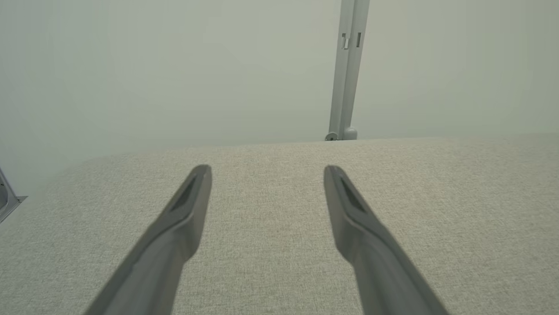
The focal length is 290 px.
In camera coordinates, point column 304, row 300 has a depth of 0.24 metres.
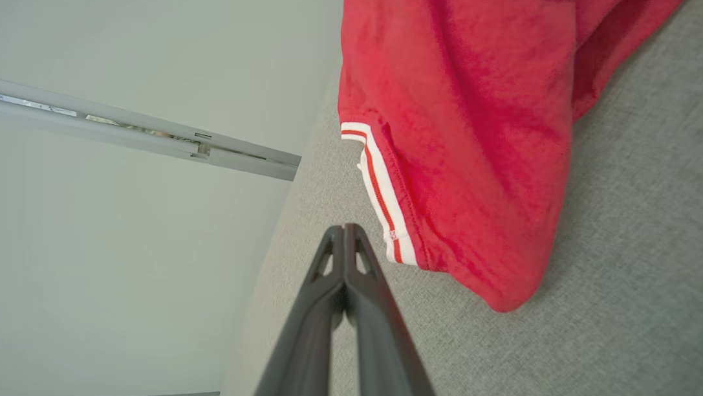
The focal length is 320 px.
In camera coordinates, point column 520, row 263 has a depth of 0.14 metres.
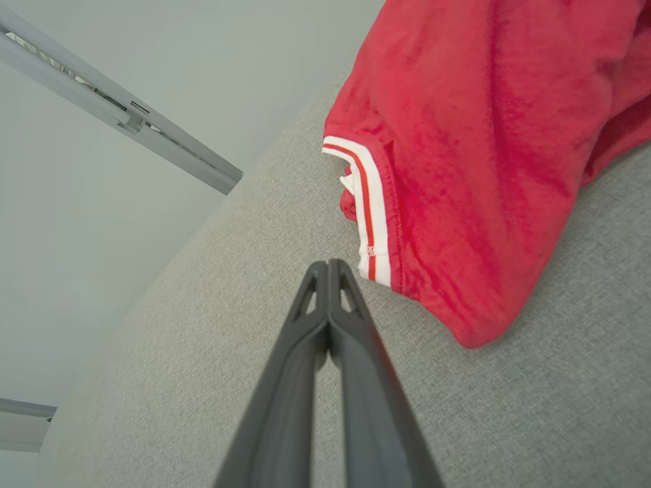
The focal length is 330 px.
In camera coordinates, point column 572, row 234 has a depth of 0.16 metres.
